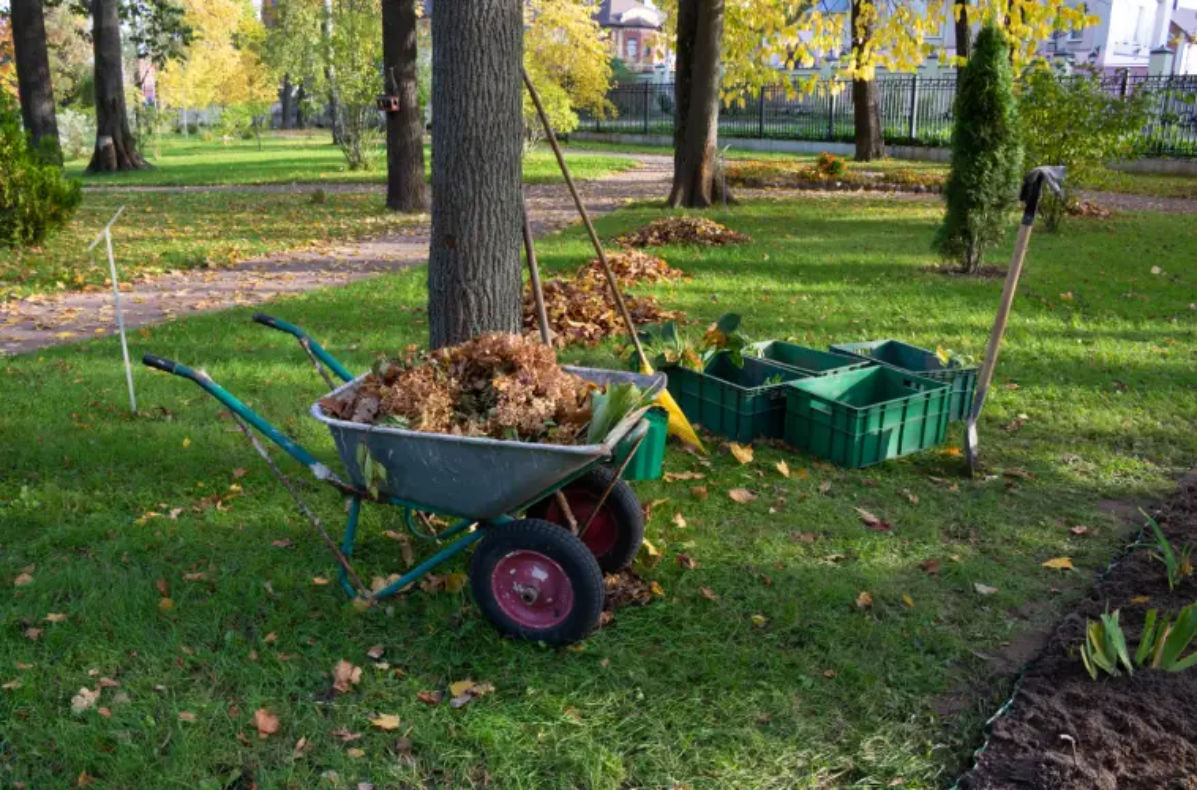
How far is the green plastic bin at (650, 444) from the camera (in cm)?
431.2
